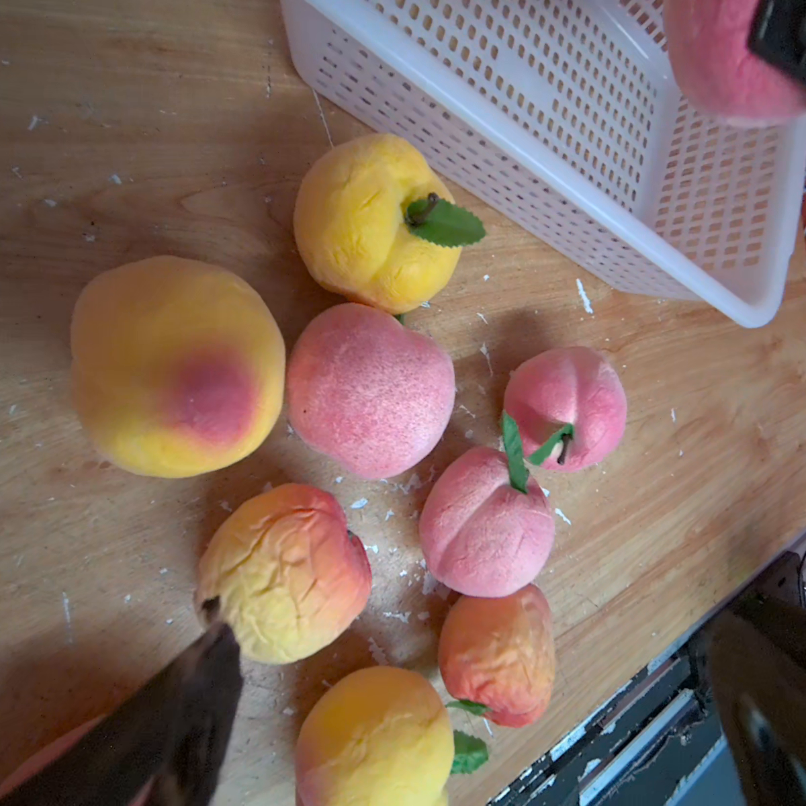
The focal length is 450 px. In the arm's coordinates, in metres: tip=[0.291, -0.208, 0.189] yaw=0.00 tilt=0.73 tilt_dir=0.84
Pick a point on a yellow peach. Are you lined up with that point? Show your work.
Yellow peach: pixel (177, 340)
Going straight down, the gripper lands at: (323, 530)
Error right in the picture ≈ -0.054 m
Error up in the picture ≈ 0.070 m
Picture right, in the arm's axes = (cos(yaw), sin(yaw)) = (cos(0.00), sin(0.00)) = (1.000, 0.000)
Picture up, in the arm's axes = (-sin(yaw), cos(yaw)) = (0.000, 1.000)
Move = error right × picture right + error up × picture up = -0.054 × (1.000, 0.000) + 0.070 × (0.000, 1.000) = (-0.054, 0.070) m
Goal = tip + move = (0.291, -0.208) + (-0.054, 0.070) = (0.237, -0.138) m
Length of the move = √((-0.054)² + 0.070²) = 0.088 m
Lined up (within 0.02 m)? 0.088 ≥ 0.02, so no
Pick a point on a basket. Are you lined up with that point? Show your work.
Basket: pixel (530, 93)
Going straight down, the gripper lands at: (323, 530)
Error right in the picture ≈ 0.150 m
Error up in the picture ≈ 0.256 m
Picture right, in the arm's axes = (cos(yaw), sin(yaw)) = (cos(0.00), sin(0.00)) = (1.000, 0.000)
Picture up, in the arm's axes = (-sin(yaw), cos(yaw)) = (0.000, 1.000)
Move = error right × picture right + error up × picture up = 0.150 × (1.000, 0.000) + 0.256 × (0.000, 1.000) = (0.150, 0.256) m
Goal = tip + move = (0.291, -0.208) + (0.150, 0.256) = (0.441, 0.048) m
Length of the move = √(0.150² + 0.256²) = 0.297 m
Lined up (within 0.02 m)? 0.297 ≥ 0.02, so no
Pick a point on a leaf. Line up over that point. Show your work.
Leaf: pixel (517, 471)
Going straight down, the gripper lands at: (323, 530)
Error right in the picture ≈ 0.101 m
Error up in the picture ≈ 0.018 m
Picture right, in the arm's axes = (cos(yaw), sin(yaw)) = (cos(0.00), sin(0.00)) = (1.000, 0.000)
Picture up, in the arm's axes = (-sin(yaw), cos(yaw)) = (0.000, 1.000)
Move = error right × picture right + error up × picture up = 0.101 × (1.000, 0.000) + 0.018 × (0.000, 1.000) = (0.101, 0.018) m
Goal = tip + move = (0.291, -0.208) + (0.101, 0.018) = (0.392, -0.190) m
Length of the move = √(0.101² + 0.018²) = 0.103 m
Lined up before moving (within 0.02 m)? 0.103 ≥ 0.02, so no
